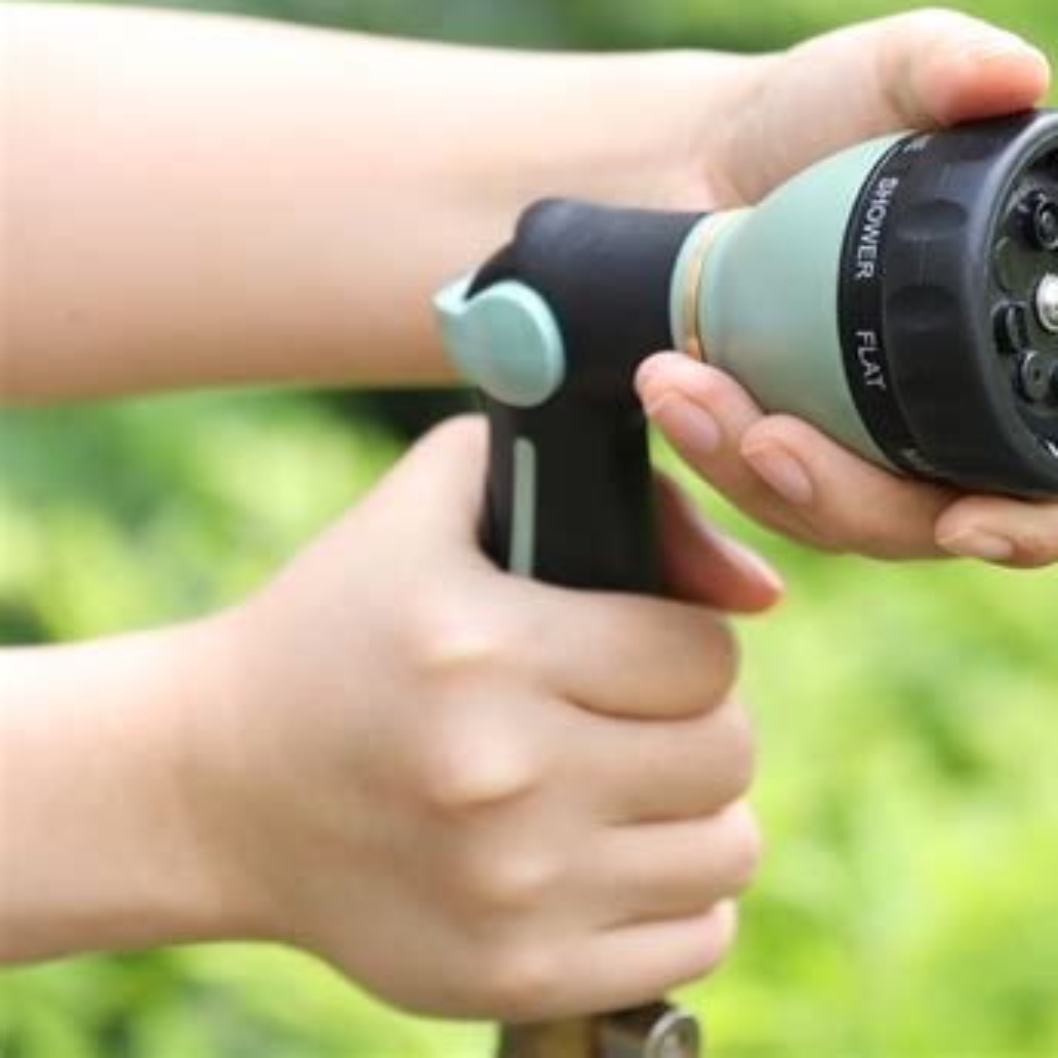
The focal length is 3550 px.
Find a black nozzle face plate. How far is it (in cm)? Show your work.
Location: (1019, 306)
Endpoints: (1019, 115), (1022, 493)
Apparent size = sqrt((1022 - 1019)^2 + (493 - 115)^2) = 378 px
Actual size: about 6.1 cm
Depth = focal length * actual size / apparent size = 3550 * 6.1 / 378 = 57.3 cm
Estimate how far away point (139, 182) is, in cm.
75.7
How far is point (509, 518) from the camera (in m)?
0.667
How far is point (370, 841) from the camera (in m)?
0.673
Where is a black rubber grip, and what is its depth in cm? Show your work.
Location: (592, 395)
Endpoints: (573, 585), (601, 207)
Apparent size = sqrt((601 - 573)^2 + (585 - 207)^2) = 379 px
Actual size: about 6.8 cm
Depth = focal length * actual size / apparent size = 3550 * 6.8 / 379 = 63.7 cm
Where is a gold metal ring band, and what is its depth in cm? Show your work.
Location: (696, 278)
Endpoints: (684, 349), (715, 213)
Apparent size = sqrt((715 - 684)^2 + (349 - 213)^2) = 139 px
Actual size: about 2.4 cm
Depth = focal length * actual size / apparent size = 3550 * 2.4 / 139 = 61.3 cm
